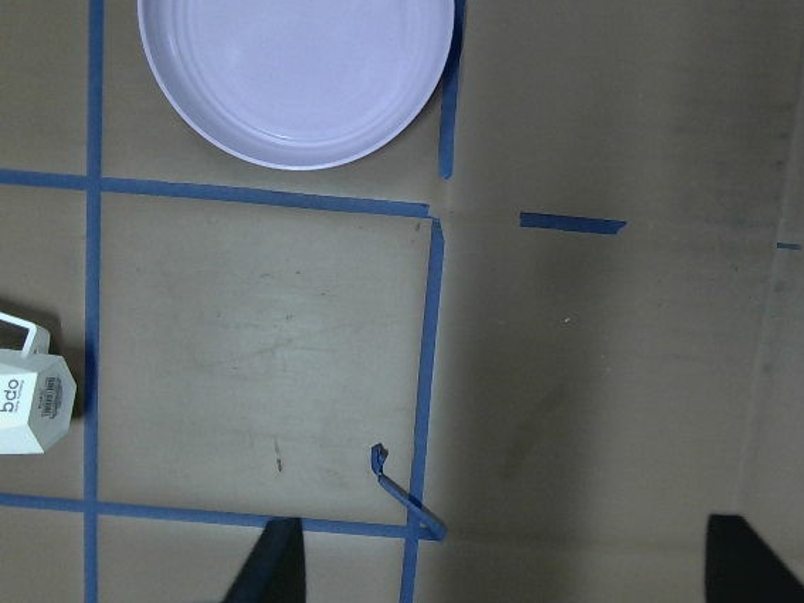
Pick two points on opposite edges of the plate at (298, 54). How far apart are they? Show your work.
Actual span ≈ 19.1 cm
Opposite edges: (146, 57), (445, 57)
Span in pixels = 445 - 146 = 299 px
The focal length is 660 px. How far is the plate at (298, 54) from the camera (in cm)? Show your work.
Distance = focal length * actual span / span in pixels = 660 * 19.1 / 299 = 42.2 cm
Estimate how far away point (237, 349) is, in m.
0.47
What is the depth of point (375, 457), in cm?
48.0
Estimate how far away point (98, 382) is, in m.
0.47
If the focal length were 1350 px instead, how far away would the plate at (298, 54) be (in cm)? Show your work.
Distance = focal length * actual span / span in pixels = 1350 * 19.1 / 299 = 86.2 cm
